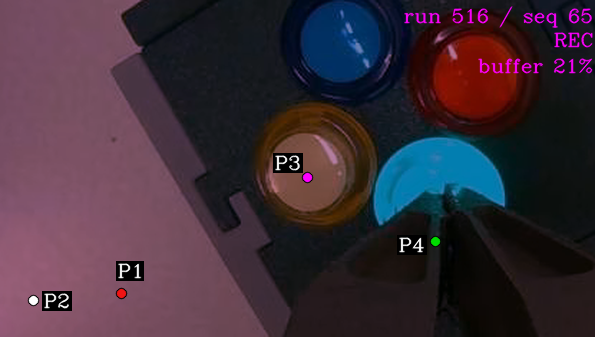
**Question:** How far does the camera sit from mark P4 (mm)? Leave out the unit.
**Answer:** 103

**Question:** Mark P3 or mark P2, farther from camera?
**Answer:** mark P2

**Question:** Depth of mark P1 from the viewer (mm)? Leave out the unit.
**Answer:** 289

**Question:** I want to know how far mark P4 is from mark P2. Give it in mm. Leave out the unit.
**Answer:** 245

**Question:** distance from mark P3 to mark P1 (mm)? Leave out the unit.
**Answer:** 162

